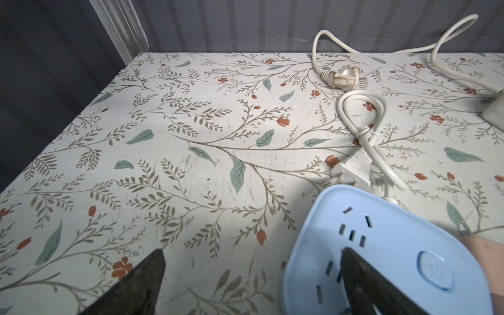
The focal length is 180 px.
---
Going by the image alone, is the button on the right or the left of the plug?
right
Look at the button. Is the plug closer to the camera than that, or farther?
farther
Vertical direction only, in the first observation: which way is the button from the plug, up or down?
down
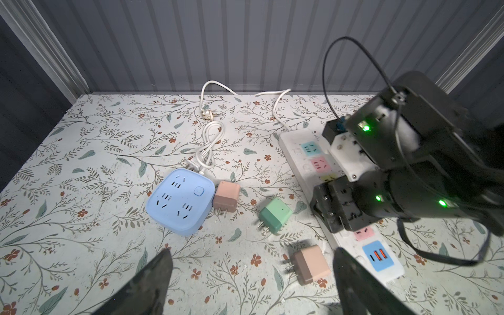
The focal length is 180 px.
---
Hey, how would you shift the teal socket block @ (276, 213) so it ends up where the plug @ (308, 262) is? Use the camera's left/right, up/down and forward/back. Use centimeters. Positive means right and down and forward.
4.4, 5.4, -4.2
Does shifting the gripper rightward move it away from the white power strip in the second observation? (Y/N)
N
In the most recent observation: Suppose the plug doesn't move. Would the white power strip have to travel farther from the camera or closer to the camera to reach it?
closer
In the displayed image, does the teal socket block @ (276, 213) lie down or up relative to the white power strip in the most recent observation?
down
